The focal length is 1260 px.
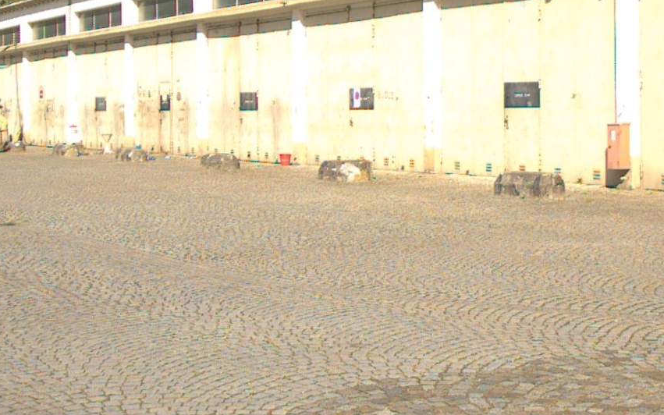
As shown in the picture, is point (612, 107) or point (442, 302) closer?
point (442, 302)

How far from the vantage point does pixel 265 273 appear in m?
12.5

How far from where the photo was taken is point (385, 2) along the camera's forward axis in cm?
2791

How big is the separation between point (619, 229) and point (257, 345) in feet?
25.4

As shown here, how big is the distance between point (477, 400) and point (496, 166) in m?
18.0

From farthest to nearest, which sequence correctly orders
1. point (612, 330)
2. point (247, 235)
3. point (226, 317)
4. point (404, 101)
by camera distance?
point (404, 101) > point (247, 235) > point (226, 317) > point (612, 330)

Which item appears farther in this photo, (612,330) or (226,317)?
(226,317)

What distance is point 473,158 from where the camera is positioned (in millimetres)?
25304

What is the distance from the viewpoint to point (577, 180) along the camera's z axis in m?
22.4

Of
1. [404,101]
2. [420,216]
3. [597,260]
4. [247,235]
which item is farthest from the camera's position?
[404,101]

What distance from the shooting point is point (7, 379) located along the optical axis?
7.67 meters

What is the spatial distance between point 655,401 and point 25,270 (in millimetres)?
7836

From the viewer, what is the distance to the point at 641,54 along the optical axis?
20.9 m

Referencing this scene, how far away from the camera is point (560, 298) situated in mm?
10415

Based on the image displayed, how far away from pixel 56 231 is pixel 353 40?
12.8m

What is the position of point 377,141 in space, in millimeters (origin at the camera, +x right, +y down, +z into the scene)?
(1023, -1424, 28498)

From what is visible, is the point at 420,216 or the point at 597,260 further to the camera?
the point at 420,216

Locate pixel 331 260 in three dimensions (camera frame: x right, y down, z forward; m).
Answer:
(0.00, 0.52, 13.28)

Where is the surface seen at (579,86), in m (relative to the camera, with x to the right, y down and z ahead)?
(4.43, -2.06, 22.27)

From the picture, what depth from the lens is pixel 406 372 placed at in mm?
7517

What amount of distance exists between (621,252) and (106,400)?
7718mm

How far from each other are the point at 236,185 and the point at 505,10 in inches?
243

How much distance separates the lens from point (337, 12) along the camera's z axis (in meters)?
29.8
